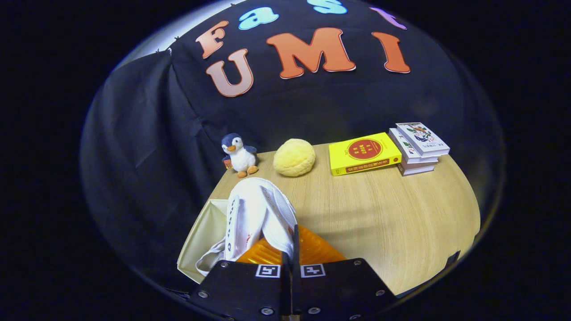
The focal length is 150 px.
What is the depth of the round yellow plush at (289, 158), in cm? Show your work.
Physical size ~ 15.9 cm
Edges: (273, 158), (315, 158)
Apparent size = 315 - 273 = 42 px
Depth = focal length * physical size / apparent size = 150 * 15.9 / 42 = 56.8 cm
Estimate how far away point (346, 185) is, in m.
0.474
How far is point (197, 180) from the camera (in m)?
0.964
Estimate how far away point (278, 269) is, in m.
0.064
